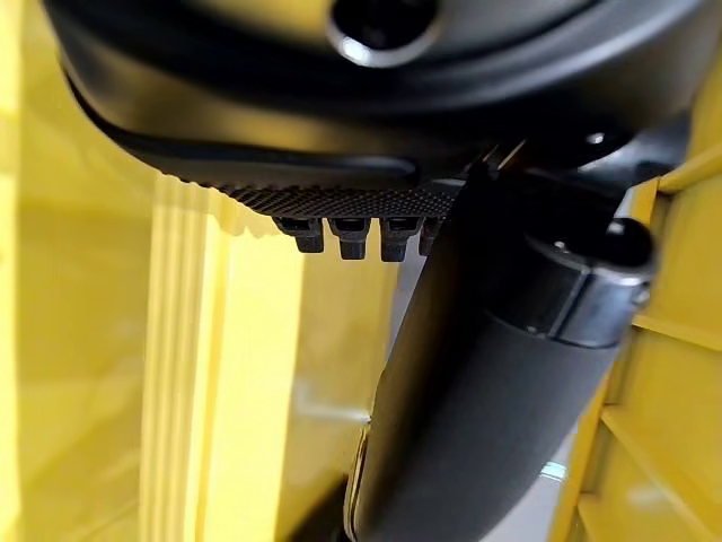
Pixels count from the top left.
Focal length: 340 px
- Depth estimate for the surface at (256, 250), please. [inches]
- 9.9 in
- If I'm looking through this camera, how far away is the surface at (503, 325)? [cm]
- 6.2 cm
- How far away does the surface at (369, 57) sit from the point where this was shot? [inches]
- 1.8 in
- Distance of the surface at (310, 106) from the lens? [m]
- 0.054 m
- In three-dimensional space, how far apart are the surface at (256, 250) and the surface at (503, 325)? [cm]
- 22.2 cm
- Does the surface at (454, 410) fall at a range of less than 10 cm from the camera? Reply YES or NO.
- YES
